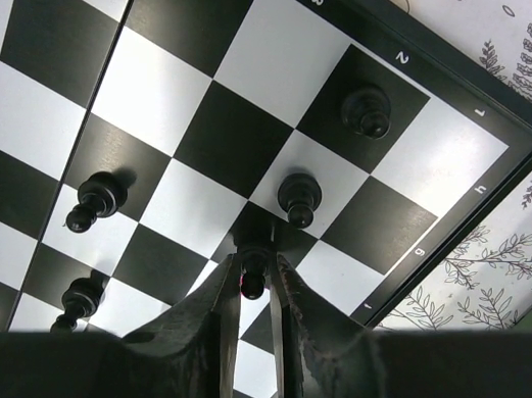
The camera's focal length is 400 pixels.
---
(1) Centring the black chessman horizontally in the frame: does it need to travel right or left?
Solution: right
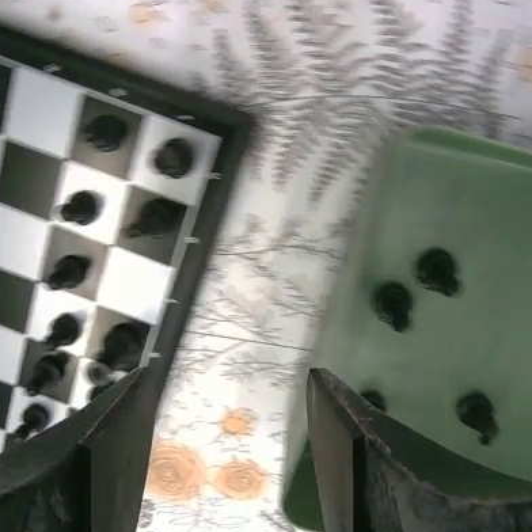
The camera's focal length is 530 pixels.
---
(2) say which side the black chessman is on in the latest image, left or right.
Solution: left
